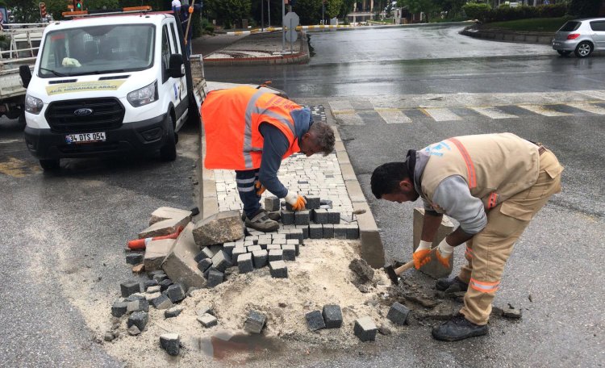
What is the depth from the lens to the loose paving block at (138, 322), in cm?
407.4
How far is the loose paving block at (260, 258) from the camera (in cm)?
467.2
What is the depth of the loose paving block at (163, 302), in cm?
435.5
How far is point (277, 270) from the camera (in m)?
4.543
